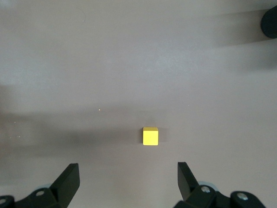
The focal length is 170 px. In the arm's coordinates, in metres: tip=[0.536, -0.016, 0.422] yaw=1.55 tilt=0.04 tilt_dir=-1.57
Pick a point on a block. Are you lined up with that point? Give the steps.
Block: pixel (150, 136)
Where the gripper would land: (139, 107)
Gap right in the picture ≈ 0.035 m
Gap up in the picture ≈ -0.087 m
Picture right, in the arm's axes = (cos(yaw), sin(yaw)) = (cos(1.55), sin(1.55)) = (0.021, 1.000)
Picture up, in the arm's axes = (-sin(yaw), cos(yaw)) = (-1.000, 0.021)
Move = gap right · picture right + gap up · picture up = 0.035 · (0.021, 1.000) + (-0.087) · (-1.000, 0.021) = (0.088, 0.033) m
Goal = tip + move = (0.536, -0.016) + (0.088, 0.033) = (0.624, 0.017) m
Length of the move = √(0.088² + 0.033²) = 0.094 m
Lined up (within 0.02 m)? 0.094 ≥ 0.02, so no
